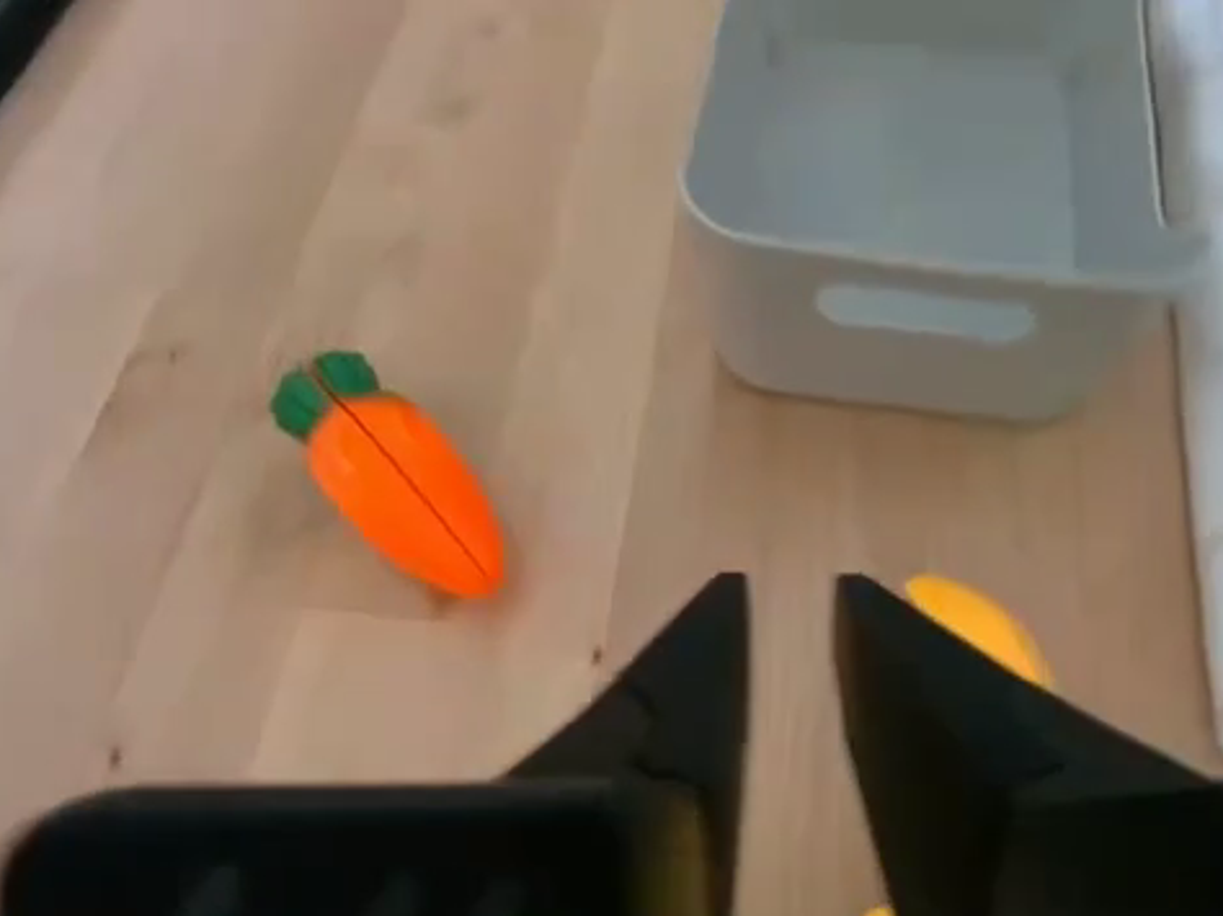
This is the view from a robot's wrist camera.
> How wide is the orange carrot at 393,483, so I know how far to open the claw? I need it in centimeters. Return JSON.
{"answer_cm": 3.6}
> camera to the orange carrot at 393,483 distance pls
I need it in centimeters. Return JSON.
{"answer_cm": 23.6}
